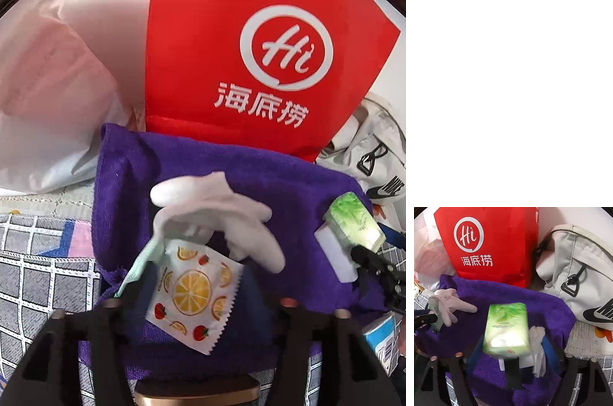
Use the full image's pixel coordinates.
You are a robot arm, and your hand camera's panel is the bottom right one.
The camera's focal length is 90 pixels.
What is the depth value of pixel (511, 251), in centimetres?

The depth is 14.3 centimetres.

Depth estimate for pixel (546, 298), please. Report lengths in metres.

Roughly 0.174 metres from the viewpoint.

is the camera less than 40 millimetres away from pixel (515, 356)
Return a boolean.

false

